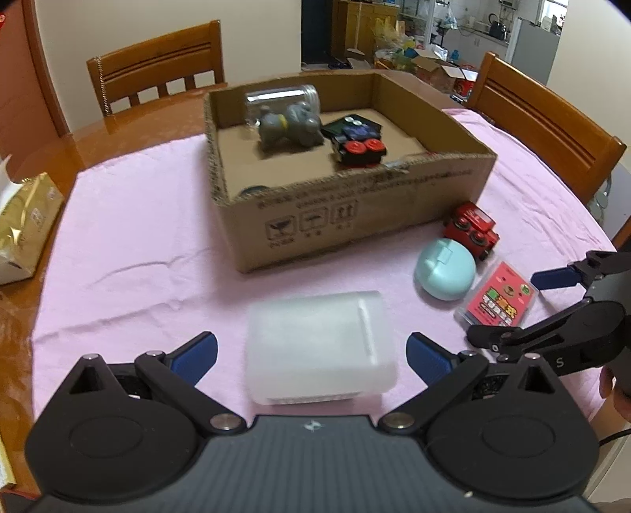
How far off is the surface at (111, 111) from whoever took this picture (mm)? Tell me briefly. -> Approximately 580 mm.
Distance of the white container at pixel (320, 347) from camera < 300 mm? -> yes
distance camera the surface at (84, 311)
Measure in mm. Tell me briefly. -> Roughly 199 mm from the viewpoint.
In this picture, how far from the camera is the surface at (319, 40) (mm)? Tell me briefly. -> Around 3020 mm.
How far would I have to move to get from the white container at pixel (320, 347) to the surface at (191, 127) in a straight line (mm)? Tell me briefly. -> Close to 393 mm.
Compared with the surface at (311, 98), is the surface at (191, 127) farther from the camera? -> yes
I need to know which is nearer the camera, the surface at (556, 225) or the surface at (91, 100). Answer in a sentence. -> The surface at (556, 225) is nearer the lens.
